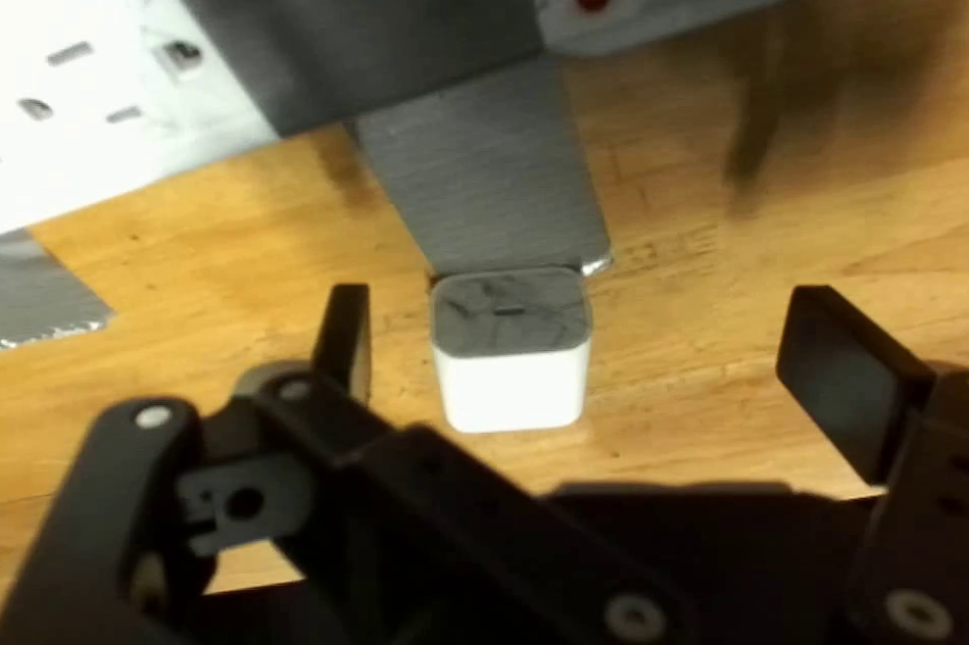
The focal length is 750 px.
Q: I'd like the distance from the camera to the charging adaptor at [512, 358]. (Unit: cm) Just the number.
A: 19.0
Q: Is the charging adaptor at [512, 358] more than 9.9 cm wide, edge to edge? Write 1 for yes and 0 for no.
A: 0
